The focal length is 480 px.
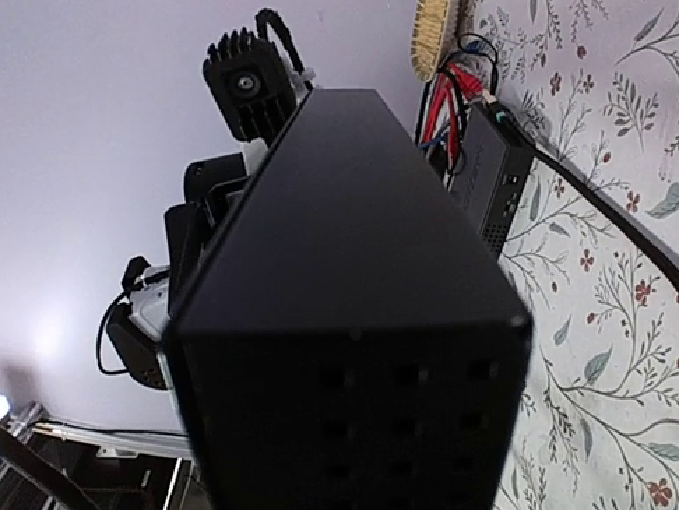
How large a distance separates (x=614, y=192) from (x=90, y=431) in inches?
40.78

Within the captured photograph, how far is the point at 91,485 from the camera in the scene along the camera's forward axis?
0.91 metres

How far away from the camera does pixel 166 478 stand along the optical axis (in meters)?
0.97

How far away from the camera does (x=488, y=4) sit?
1.448 feet

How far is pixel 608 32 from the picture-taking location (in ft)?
0.79

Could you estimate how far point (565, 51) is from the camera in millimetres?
294

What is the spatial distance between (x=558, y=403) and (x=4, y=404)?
0.98 meters

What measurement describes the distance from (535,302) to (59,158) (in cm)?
77.7

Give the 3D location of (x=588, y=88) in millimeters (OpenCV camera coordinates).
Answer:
(162, -106, 266)

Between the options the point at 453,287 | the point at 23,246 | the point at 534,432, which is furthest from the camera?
the point at 23,246

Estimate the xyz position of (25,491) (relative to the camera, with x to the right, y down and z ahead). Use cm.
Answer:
(-232.1, 178.8, 272.6)

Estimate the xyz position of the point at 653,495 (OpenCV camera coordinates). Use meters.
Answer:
(0.152, 0.122, 0.180)

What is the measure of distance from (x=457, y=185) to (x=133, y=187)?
55.7 centimetres

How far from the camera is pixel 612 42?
0.24m

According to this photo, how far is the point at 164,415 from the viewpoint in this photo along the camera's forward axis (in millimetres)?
891

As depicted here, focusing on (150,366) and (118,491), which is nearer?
(150,366)

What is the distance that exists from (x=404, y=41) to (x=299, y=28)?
0.569ft

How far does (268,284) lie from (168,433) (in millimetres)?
994

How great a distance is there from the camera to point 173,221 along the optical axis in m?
0.24

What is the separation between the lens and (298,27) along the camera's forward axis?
0.70 metres

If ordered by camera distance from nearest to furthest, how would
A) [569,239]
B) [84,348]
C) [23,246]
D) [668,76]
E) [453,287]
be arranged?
[453,287]
[668,76]
[569,239]
[23,246]
[84,348]

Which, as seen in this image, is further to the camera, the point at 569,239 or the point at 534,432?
the point at 534,432

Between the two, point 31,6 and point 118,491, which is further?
point 118,491
